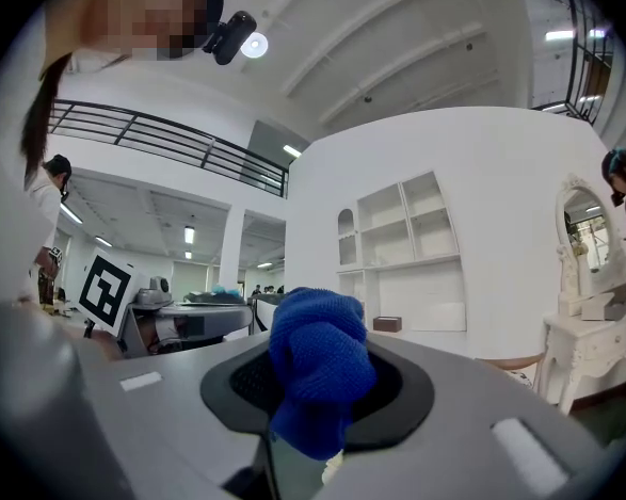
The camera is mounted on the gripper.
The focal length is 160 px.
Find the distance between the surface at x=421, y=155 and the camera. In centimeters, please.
around 117.1 centimeters
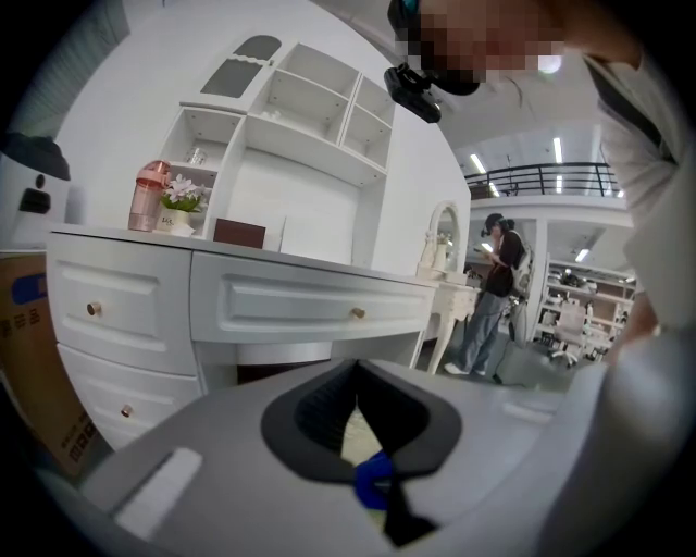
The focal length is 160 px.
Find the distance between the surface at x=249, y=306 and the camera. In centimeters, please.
around 23.8 centimeters
